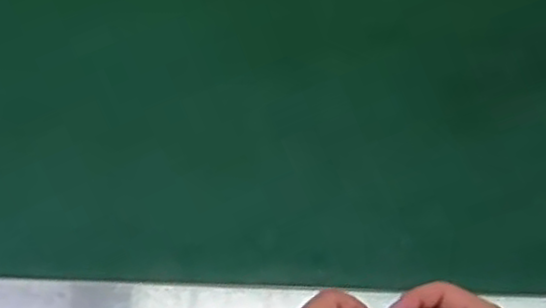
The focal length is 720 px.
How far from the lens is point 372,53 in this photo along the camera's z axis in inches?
28.93

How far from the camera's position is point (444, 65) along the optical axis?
2.311 ft

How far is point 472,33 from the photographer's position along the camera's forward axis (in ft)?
2.331

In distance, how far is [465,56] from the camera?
0.703m

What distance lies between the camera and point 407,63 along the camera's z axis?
721 millimetres

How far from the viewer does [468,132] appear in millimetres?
692

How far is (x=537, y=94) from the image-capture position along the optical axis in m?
0.683

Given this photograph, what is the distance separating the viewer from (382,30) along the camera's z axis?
731mm
